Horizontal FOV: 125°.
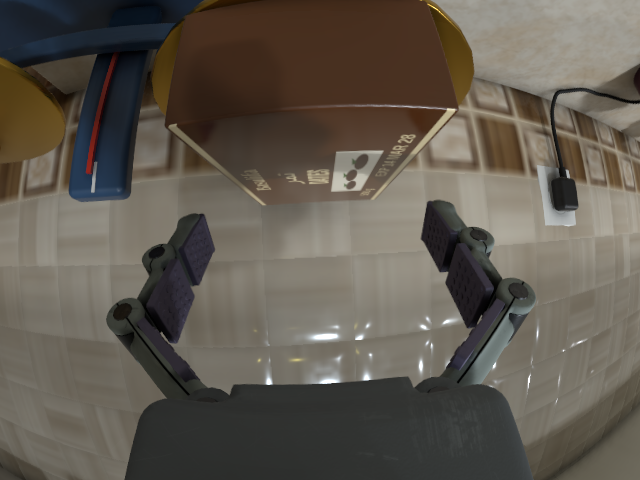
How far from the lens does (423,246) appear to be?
274 millimetres

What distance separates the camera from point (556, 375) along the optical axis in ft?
0.949

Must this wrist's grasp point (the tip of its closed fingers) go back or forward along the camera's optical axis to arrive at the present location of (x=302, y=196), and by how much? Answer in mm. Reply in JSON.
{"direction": "forward", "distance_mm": 59}

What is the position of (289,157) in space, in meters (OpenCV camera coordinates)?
(-0.012, -0.034, 0.116)

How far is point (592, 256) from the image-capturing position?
0.307 m

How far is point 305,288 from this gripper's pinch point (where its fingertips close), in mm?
129

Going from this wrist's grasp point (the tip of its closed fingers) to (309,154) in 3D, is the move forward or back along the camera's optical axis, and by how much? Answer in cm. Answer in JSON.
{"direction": "back", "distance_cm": 2.6}

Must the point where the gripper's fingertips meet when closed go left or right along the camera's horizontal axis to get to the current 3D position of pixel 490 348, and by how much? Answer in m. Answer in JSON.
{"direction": "right", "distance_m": 0.051}

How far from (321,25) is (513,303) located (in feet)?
0.354

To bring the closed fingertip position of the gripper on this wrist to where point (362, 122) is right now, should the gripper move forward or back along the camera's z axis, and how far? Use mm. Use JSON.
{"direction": "back", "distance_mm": 54}

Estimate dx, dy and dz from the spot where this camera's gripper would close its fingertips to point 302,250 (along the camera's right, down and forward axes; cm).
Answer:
(-1.4, 1.7, 12.0)

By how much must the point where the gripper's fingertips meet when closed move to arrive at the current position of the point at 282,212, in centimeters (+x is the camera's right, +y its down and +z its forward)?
(-3.2, -1.7, 11.9)

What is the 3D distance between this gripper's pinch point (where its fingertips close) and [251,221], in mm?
131

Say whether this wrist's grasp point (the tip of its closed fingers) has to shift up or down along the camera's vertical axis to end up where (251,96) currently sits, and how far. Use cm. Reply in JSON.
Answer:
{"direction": "up", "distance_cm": 3.4}

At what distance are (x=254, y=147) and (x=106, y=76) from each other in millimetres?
129

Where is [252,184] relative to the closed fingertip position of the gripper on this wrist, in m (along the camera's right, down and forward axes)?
(-0.035, -0.023, 0.016)

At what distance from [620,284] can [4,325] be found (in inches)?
37.74

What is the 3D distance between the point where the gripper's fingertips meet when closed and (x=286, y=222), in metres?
0.123

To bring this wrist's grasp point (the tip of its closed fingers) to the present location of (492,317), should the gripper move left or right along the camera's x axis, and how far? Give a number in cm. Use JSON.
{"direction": "right", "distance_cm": 5.3}

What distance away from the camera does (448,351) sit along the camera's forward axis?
0.270m
